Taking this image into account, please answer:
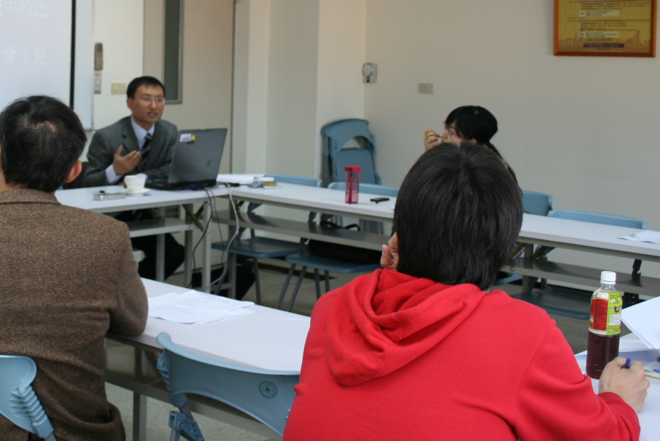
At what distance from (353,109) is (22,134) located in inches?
209

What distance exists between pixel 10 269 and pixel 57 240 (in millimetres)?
117

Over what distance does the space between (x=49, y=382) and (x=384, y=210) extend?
2.69 m

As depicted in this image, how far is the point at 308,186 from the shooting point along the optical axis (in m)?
5.53

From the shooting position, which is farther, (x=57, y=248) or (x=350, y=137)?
(x=350, y=137)

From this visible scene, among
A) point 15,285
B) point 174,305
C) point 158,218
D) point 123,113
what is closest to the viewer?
point 15,285

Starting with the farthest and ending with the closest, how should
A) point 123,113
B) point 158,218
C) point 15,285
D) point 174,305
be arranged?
point 123,113
point 158,218
point 174,305
point 15,285

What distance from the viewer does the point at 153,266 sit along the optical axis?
5.37m

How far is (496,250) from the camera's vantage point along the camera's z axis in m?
1.55

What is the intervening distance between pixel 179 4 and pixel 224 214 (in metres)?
1.98

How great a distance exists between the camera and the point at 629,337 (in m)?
2.61

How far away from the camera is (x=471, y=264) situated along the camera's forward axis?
153 cm

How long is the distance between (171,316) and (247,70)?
4724 mm

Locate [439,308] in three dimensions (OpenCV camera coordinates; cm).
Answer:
(15, 12, 142)

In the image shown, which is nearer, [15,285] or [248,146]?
[15,285]

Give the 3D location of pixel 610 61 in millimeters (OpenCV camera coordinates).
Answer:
(1752, -1009, 6287)

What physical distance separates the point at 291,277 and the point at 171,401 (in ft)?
12.0

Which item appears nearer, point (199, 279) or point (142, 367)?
point (142, 367)

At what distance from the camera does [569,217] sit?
4.61 metres

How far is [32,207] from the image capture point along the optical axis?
2.09 metres

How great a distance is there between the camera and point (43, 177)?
2146 mm

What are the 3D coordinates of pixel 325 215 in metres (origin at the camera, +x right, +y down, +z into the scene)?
(-0.03, -0.03, 5.88)

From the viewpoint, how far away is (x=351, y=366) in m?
1.43
